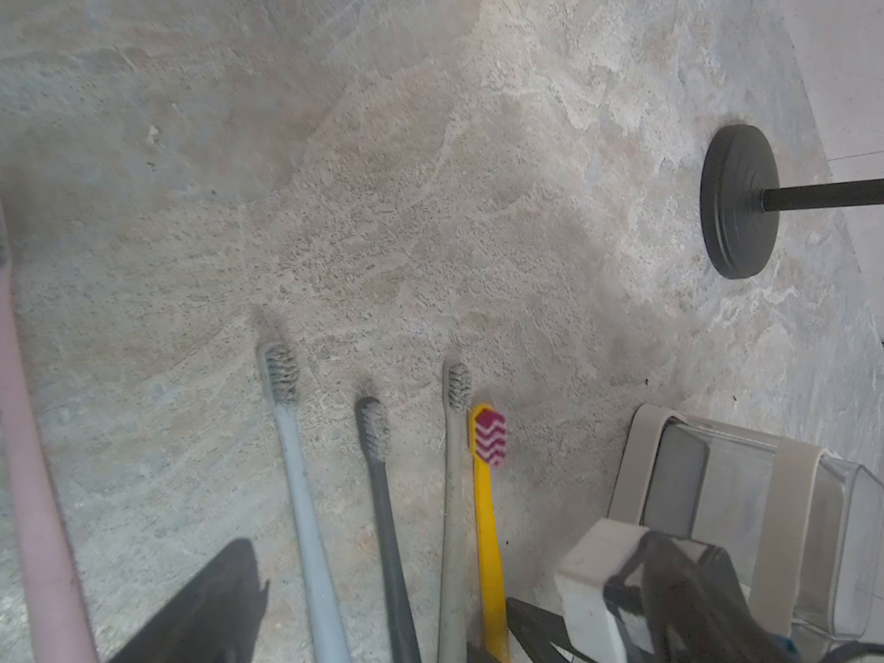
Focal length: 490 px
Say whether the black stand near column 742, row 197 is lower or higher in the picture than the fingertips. higher
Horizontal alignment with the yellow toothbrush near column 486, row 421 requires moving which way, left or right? right
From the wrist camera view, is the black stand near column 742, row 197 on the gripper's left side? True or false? false
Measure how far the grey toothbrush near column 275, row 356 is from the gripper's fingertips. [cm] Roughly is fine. 9 cm
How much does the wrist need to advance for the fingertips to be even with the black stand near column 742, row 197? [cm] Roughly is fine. 29 cm
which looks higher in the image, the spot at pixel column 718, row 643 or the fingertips the fingertips
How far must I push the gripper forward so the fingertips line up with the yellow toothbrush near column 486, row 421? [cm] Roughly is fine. 10 cm
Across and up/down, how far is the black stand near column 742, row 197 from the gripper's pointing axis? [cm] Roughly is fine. right: 22 cm and down: 3 cm
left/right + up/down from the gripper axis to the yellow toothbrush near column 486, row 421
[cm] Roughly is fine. right: 1 cm and down: 6 cm
